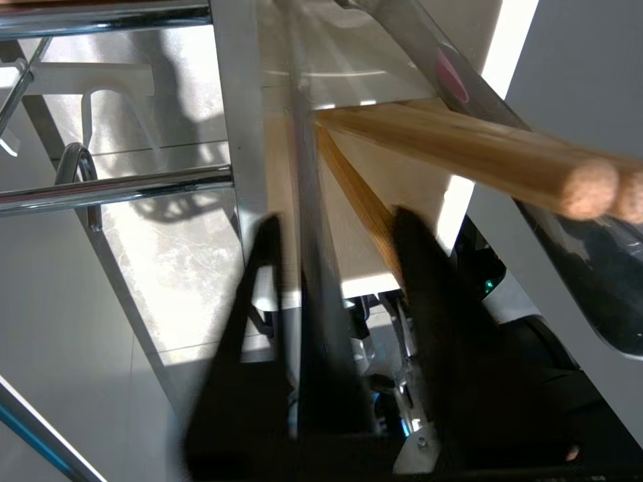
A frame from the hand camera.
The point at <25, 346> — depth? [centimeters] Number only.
46.0
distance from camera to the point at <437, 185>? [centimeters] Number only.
14.6
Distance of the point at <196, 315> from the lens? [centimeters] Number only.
108.9
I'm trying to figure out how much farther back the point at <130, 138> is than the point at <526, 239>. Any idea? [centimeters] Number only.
51.8
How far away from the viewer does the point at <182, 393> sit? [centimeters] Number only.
133.7
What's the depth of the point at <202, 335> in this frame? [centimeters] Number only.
115.1
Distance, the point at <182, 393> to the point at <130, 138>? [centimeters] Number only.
90.6
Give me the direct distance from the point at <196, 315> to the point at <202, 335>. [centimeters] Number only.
8.8
